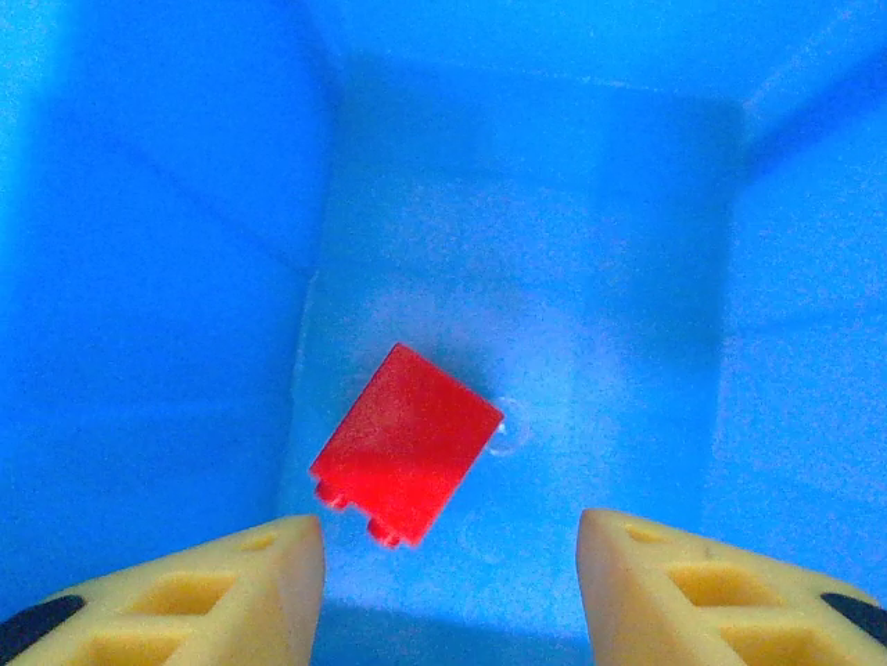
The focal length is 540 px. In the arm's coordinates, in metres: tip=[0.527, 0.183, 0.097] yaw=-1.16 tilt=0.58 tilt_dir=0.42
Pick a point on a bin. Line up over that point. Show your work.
Bin: at (611, 211)
Where the gripper would land: (451, 505)
Offset right in the picture ~ 0.050 m
Offset up in the picture ~ 0.081 m
Picture right, in the arm's axes = (cos(yaw), sin(yaw)) = (cos(-1.16), sin(-1.16)) = (0.399, -0.917)
Picture up, in the arm's axes = (-sin(yaw), cos(yaw)) = (0.917, 0.399)
Move = offset right * picture right + offset up * picture up = 0.050 * (0.399, -0.917) + 0.081 * (0.917, 0.399) = (0.094, -0.014) m
Goal = tip + move = (0.527, 0.183) + (0.094, -0.014) = (0.621, 0.169) m
Distance to move = sqrt(0.094**2 + (-0.014)**2) = 0.095 m
Already lined up (within 0.02 m)? 0.095 >= 0.02, so no
